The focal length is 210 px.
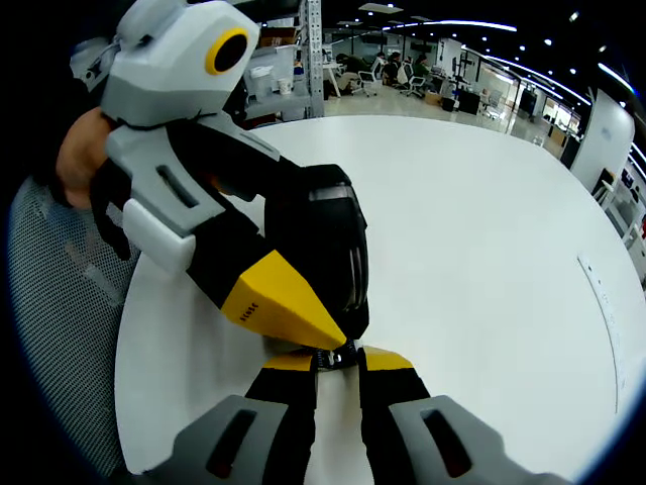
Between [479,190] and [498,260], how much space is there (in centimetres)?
11.9

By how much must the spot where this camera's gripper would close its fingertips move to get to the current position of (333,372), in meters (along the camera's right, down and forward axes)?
(-0.002, 0.013, -0.011)

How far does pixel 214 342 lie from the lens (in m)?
0.126

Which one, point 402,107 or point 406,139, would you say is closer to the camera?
point 406,139

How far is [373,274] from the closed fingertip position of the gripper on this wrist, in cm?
6.1

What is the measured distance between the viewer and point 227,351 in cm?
12.2

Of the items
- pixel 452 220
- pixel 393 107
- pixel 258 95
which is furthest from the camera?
pixel 393 107

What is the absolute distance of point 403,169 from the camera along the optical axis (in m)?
0.251

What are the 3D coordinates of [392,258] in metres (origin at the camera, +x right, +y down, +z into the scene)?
(0.049, 0.008, 0.166)

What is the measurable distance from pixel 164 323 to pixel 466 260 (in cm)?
26.7

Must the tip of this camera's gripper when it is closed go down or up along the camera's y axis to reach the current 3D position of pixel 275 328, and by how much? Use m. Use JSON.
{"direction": "up", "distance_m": 0.030}

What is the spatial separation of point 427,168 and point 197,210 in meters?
0.277

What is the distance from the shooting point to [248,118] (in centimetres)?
74.3

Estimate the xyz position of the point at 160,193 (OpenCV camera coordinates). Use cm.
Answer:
(-6.4, -2.1, 6.1)

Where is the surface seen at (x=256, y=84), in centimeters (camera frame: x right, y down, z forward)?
(-33.8, -75.4, 72.5)

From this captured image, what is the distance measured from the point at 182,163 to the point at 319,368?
129mm

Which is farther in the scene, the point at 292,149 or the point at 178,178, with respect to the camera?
the point at 292,149

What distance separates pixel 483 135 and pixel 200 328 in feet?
2.138

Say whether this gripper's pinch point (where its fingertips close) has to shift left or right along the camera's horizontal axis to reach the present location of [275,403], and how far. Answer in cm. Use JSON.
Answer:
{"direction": "left", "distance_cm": 2.3}

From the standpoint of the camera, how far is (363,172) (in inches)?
9.67

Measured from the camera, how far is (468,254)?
166 mm

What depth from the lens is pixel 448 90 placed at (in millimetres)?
2784

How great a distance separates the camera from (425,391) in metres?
0.063

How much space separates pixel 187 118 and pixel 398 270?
184mm

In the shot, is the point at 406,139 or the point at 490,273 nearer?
the point at 490,273

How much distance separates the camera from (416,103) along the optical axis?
3143mm

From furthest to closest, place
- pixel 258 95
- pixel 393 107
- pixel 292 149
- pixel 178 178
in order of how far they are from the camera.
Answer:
pixel 393 107, pixel 258 95, pixel 292 149, pixel 178 178
